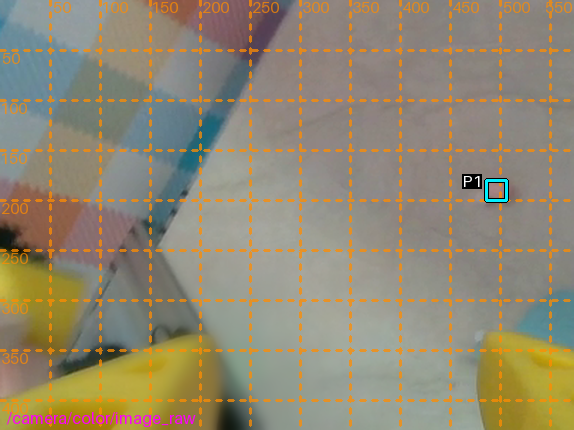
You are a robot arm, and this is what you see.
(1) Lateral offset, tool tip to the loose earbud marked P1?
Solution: 11.0 cm right
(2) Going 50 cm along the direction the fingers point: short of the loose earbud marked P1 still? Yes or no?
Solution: no
